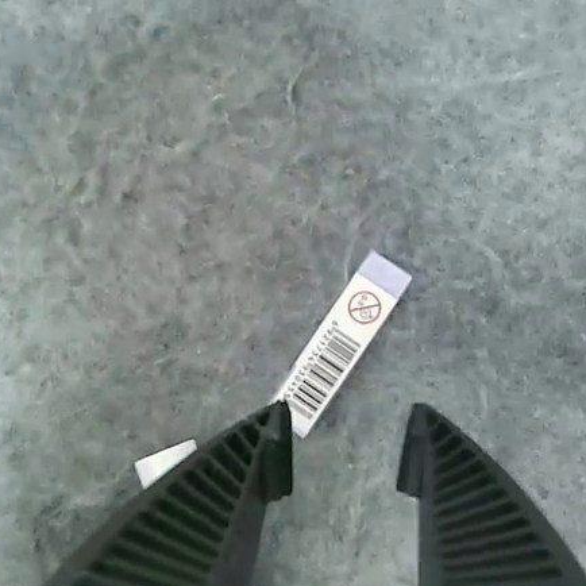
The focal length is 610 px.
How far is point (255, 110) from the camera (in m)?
0.215
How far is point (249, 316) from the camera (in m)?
0.209
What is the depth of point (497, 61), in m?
0.206
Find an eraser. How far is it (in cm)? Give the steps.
Pixel: (339, 347)
Edge pixels: (316, 329), (359, 358)
Size in pixels = √((359 − 316)² + (358 − 329)²) = 52 px
Physical size ≈ 1.8 cm
Depth = focal length × physical size ÷ size in pixels = 610 × 1.8 ÷ 52 = 21.1 cm
